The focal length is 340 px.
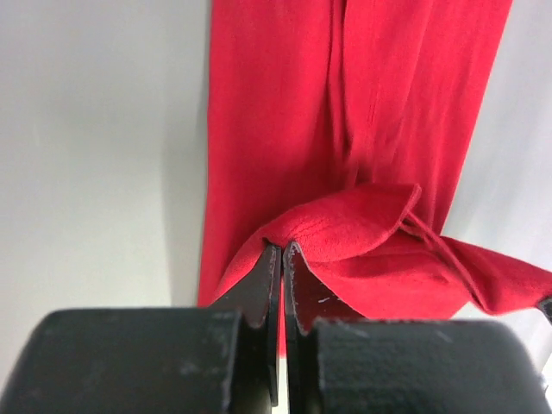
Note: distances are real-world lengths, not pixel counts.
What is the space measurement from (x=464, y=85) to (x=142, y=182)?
243 millimetres

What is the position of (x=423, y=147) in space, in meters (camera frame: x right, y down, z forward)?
(0.109, -0.046, 0.256)

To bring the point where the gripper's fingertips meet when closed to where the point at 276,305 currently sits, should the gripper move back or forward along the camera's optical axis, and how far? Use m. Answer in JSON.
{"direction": "back", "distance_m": 0.066}

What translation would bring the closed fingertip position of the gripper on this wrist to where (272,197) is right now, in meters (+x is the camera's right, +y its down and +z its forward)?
(-0.006, -0.026, 0.063)

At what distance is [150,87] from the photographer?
0.570 feet

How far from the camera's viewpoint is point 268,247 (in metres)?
0.136

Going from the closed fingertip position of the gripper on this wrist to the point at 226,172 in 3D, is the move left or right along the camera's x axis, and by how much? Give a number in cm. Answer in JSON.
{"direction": "left", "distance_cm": 3.3}

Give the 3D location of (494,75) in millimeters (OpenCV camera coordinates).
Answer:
(177, -109, 276)

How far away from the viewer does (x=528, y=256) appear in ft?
1.388

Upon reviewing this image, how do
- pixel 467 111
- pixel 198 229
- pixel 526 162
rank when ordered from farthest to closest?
pixel 526 162
pixel 467 111
pixel 198 229

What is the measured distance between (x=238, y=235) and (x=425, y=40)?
0.181 m

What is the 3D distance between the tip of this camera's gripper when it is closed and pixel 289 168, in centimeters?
7.5

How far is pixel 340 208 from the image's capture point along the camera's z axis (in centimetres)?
19.2

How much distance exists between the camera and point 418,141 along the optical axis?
0.252 meters

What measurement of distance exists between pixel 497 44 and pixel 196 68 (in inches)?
9.17

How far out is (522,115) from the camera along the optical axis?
0.310m

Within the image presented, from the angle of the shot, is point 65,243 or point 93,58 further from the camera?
point 65,243

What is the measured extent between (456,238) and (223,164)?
261 mm

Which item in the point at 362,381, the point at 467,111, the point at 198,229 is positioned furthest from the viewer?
the point at 467,111

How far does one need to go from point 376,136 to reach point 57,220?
0.198 meters

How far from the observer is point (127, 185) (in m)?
0.187

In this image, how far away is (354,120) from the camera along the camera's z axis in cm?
21.3

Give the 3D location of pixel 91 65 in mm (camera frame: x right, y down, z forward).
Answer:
(-90, -68, 159)

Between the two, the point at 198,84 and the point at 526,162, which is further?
the point at 526,162

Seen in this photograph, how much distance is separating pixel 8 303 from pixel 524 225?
48.3cm

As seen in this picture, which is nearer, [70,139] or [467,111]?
[70,139]

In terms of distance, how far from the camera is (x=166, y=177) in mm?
195
